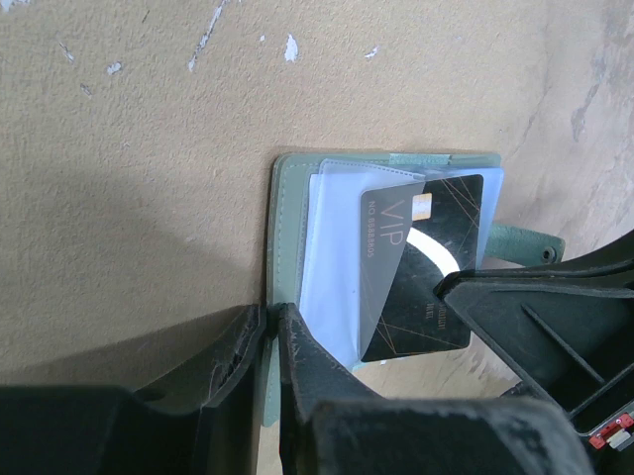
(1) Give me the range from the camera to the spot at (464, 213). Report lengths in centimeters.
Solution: Depth: 19.5 centimeters.
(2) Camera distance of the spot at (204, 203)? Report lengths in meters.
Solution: Somewhere near 0.123 meters.
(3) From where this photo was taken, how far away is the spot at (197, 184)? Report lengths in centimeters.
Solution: About 12.0 centimeters.
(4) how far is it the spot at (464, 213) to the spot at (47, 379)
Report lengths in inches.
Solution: Approximately 6.7 inches.
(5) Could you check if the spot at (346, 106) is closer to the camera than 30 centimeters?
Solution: yes
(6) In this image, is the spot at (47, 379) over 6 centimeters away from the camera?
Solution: yes
